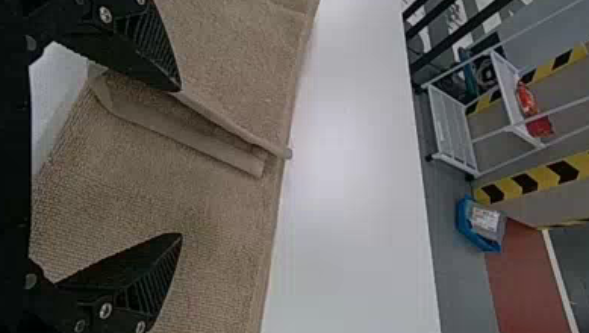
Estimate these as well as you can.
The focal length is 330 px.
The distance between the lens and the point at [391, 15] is 0.55 m.
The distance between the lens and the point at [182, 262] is 0.23 m.
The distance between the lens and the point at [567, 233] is 2.58 m.
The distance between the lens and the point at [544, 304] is 2.01 m.
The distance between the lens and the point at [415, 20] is 2.54 m.
